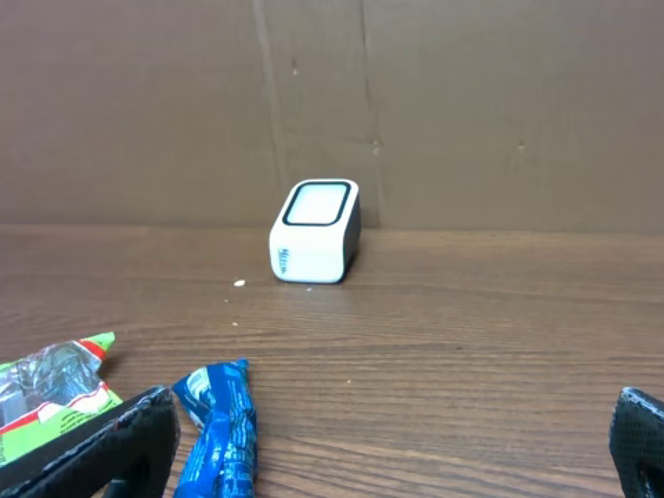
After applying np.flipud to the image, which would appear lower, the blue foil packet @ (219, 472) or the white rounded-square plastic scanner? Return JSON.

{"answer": "the white rounded-square plastic scanner"}

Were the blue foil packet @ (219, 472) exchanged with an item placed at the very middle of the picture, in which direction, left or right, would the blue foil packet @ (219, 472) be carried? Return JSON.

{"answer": "right"}

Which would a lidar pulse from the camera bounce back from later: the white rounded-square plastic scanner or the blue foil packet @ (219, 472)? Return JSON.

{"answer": "the white rounded-square plastic scanner"}

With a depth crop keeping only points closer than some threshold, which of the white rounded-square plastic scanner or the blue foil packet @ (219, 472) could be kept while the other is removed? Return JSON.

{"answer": "the blue foil packet"}

